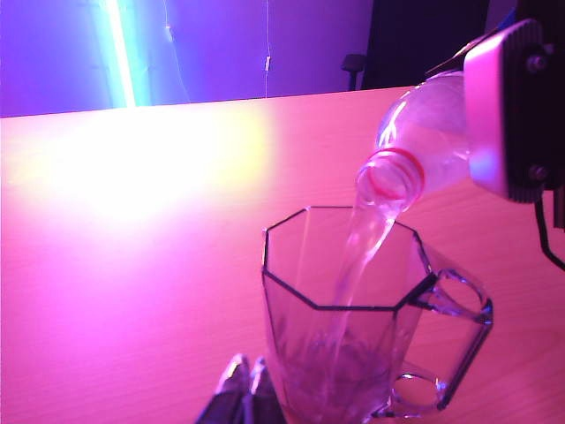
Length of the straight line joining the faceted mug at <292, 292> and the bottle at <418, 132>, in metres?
0.113 metres
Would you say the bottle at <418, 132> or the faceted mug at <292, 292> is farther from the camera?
the bottle
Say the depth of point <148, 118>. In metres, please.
0.617 metres
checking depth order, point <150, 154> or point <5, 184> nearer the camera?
point <5, 184>
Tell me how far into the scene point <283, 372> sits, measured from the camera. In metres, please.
0.199 metres
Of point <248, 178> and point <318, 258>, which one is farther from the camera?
point <248, 178>
